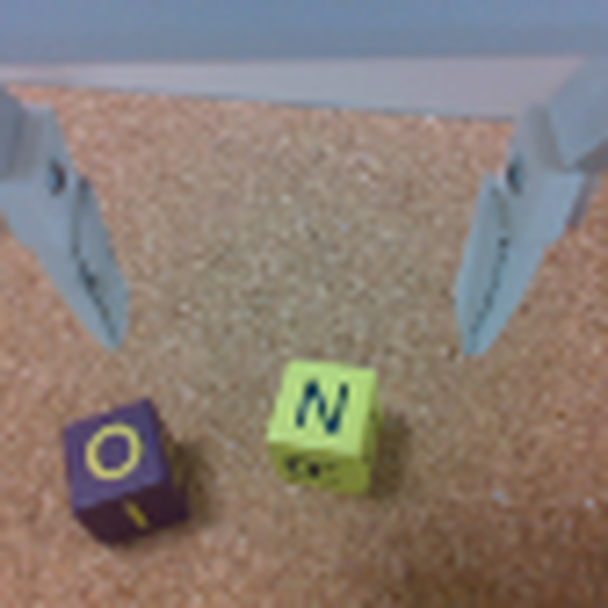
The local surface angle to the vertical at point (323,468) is 2 deg.
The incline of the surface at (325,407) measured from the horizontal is 2 deg.
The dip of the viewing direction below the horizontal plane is 53 deg.
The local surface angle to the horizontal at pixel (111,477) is 1 deg.
